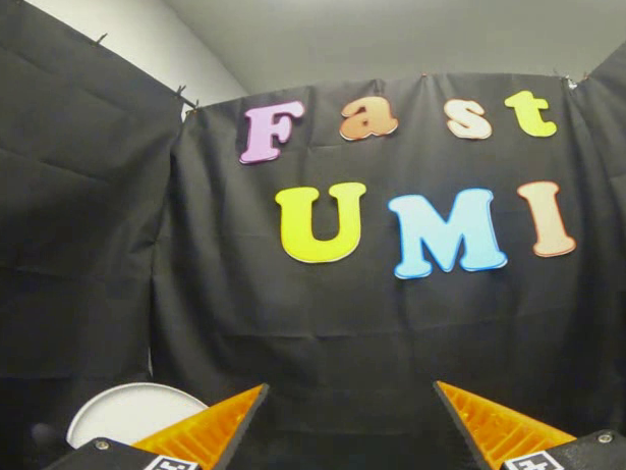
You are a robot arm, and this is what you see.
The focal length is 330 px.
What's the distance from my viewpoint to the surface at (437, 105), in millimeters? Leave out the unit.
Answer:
1194
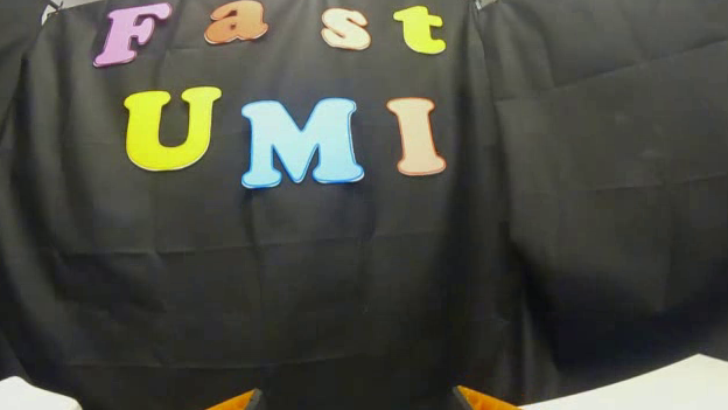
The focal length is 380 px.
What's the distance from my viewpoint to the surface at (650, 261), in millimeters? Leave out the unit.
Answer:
729
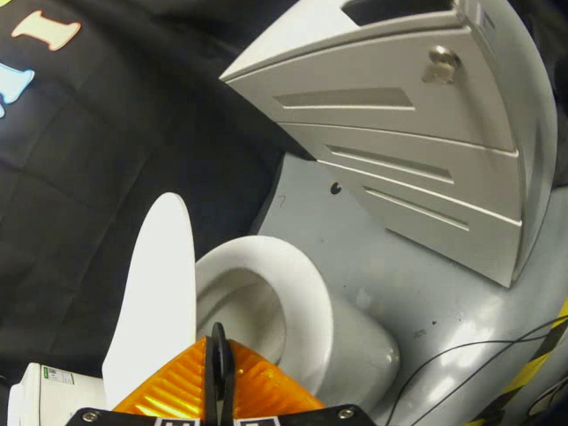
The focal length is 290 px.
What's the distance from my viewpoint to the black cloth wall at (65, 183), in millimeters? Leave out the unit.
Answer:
747
